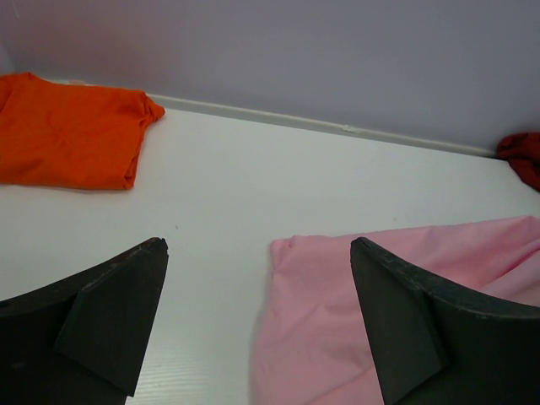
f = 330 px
In the left-right direction, how far is the pink t-shirt at x=337, y=312 from the fingers, in millimetres?
Answer:
right: 93 mm
I need the approach-axis distance from the fingertips to the pink t-shirt at x=337, y=312. Give it in millimetres.
Answer:
84 mm
